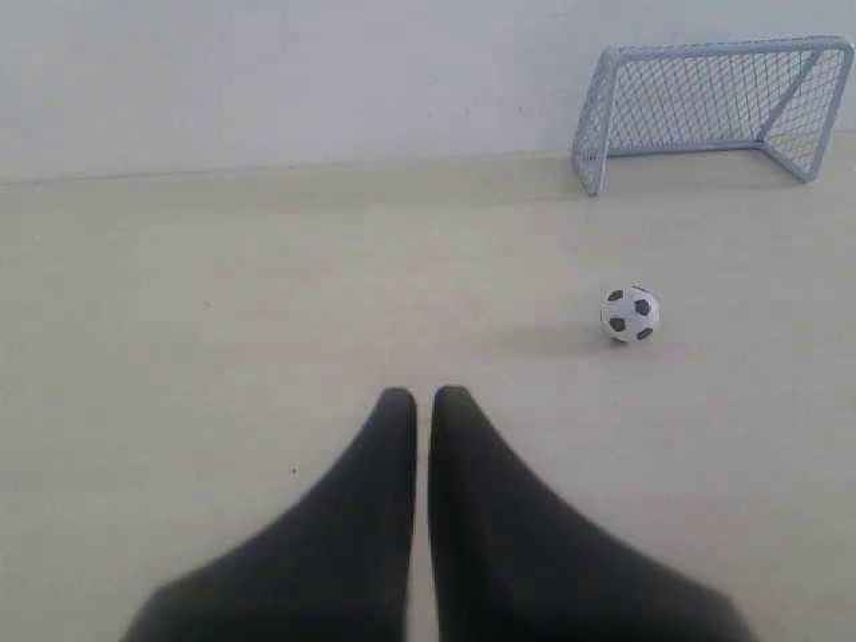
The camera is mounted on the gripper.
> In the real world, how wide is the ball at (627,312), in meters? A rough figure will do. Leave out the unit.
0.03
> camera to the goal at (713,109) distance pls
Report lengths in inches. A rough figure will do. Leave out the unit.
26
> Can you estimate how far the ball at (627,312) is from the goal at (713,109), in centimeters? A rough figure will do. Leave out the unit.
36
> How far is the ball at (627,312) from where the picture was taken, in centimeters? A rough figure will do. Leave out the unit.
40
